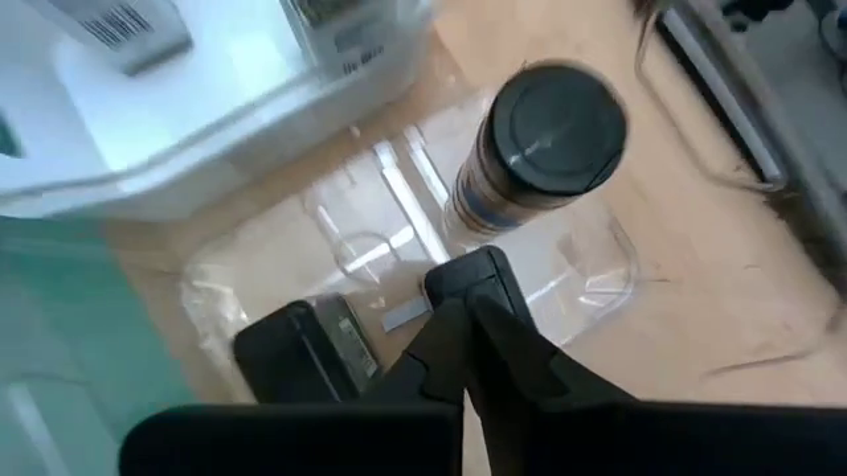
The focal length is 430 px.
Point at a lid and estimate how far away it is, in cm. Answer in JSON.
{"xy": [557, 119], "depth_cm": 13.4}
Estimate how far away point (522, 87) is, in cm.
13.5
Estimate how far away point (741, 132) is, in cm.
24.5
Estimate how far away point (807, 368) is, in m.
0.240
